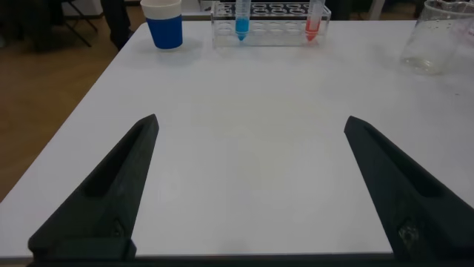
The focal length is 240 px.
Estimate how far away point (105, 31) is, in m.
2.462
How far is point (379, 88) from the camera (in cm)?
40.0
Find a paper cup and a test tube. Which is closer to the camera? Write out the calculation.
Paper cup: at (161, 10), depth ≈ 43.4 cm
Test tube: at (242, 25), depth ≈ 48.5 cm
Depths: 43.4 < 48.5
Answer: paper cup
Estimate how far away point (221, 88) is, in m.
0.399
